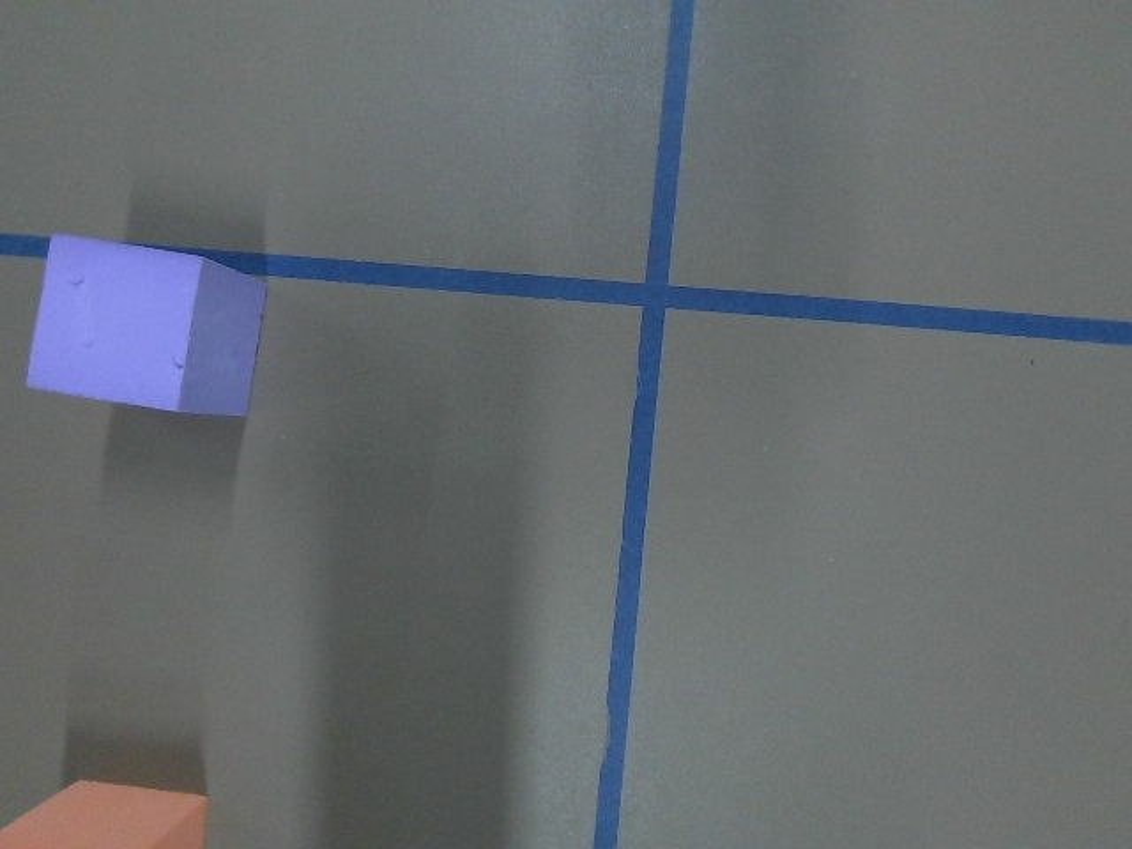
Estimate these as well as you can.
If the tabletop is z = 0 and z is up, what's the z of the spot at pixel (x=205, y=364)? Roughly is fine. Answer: 2 in.
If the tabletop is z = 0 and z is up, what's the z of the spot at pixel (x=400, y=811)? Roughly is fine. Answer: 0 in.
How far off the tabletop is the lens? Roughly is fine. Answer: 14 in.
